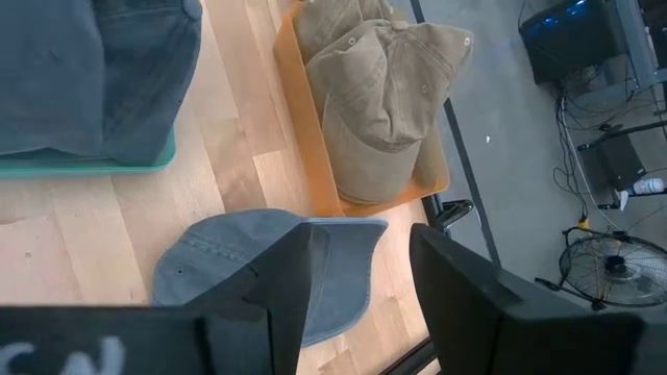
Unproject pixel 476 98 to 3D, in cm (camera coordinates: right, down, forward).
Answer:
(88.4, -53.5, 204.4)

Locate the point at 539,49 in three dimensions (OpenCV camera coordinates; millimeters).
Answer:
(1510, -994, 2427)

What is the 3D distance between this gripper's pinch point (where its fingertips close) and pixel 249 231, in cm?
22.0

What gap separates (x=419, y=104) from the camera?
38.2cm

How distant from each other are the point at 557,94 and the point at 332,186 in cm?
291.6

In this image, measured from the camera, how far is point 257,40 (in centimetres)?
41.8

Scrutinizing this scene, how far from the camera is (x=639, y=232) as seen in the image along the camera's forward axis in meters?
2.851

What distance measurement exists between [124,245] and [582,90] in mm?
3263

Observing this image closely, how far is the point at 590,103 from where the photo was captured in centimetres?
268.0

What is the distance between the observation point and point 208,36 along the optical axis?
38.7cm

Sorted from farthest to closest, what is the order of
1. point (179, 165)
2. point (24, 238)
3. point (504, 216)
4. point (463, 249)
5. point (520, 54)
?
point (520, 54), point (504, 216), point (179, 165), point (24, 238), point (463, 249)

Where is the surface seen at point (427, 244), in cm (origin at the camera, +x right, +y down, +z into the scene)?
(2.6, 1.6, 9.2)

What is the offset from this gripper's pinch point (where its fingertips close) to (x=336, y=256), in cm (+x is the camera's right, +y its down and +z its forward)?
(-0.5, 6.6, 29.9)

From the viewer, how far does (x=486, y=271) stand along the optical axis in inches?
2.80

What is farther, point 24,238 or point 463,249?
point 24,238

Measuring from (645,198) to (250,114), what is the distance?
3.919 m

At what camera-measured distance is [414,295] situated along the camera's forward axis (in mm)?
491

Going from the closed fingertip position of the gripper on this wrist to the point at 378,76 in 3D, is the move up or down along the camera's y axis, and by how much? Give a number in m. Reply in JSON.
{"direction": "up", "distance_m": 0.131}

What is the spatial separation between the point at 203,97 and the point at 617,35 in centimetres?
270.6

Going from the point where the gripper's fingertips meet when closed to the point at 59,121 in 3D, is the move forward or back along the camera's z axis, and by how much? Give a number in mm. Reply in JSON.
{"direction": "forward", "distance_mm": 117}

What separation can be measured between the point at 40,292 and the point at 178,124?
191 millimetres

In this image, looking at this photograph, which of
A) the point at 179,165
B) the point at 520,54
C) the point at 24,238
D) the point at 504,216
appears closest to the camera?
the point at 24,238

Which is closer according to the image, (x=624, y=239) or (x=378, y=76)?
(x=378, y=76)

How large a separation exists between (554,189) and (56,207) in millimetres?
2758

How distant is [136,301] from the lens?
0.314 m

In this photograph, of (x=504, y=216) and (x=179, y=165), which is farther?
(x=504, y=216)

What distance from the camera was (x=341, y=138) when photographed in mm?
381
